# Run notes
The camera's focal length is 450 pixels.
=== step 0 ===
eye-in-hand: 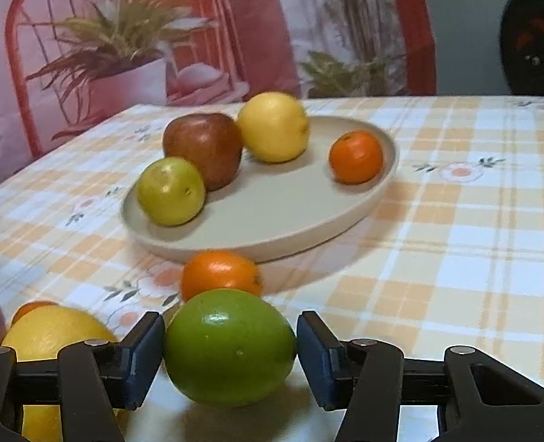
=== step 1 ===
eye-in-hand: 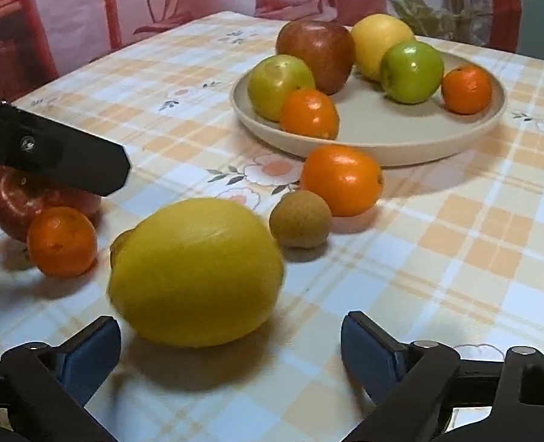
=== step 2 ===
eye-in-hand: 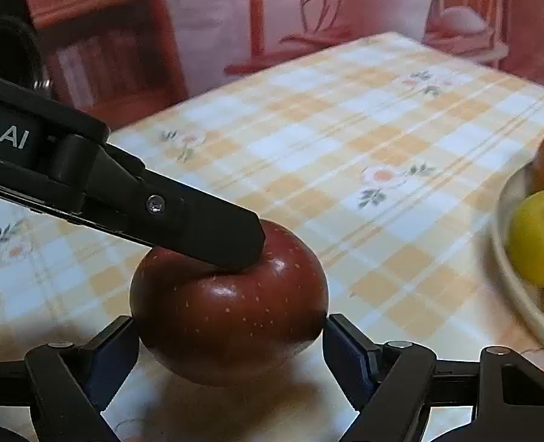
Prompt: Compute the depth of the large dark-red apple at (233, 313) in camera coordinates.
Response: 0.119 m

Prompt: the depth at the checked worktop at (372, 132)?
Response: 0.351 m

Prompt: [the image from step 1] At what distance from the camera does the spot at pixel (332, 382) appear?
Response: 0.154 m

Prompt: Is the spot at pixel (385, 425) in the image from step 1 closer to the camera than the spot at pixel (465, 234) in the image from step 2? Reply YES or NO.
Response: YES

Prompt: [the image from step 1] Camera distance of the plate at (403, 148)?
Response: 0.228 m

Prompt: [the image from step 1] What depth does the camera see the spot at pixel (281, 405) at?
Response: 0.149 m

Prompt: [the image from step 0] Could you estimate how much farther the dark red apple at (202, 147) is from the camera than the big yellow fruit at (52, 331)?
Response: 0.161 m

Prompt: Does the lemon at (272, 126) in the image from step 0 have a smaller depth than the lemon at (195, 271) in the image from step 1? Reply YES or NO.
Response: NO

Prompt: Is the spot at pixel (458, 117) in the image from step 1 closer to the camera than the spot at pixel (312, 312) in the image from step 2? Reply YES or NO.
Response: NO

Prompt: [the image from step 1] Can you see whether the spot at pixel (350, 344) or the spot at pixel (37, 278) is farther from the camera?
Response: the spot at pixel (37, 278)

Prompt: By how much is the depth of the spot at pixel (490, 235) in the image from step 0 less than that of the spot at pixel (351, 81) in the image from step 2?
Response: 0.212 m

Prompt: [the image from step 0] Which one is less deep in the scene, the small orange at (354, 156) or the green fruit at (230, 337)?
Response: the green fruit

